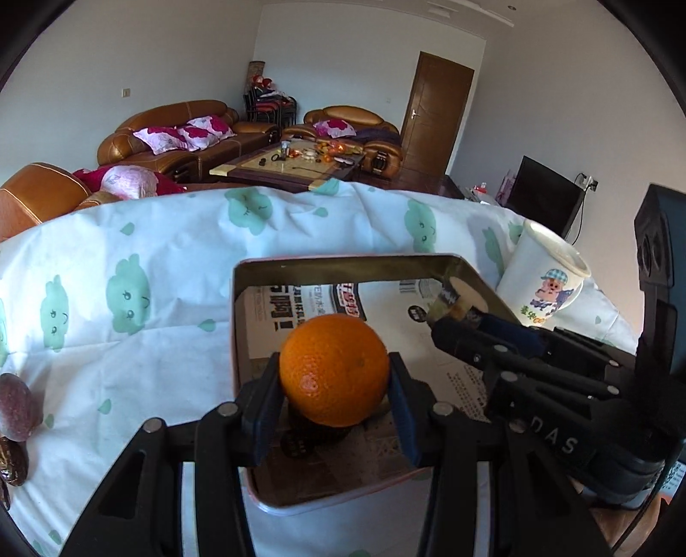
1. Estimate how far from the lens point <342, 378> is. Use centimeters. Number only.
8.8
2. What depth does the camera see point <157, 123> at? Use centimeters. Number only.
166.1
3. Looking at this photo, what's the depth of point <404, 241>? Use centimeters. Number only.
25.3
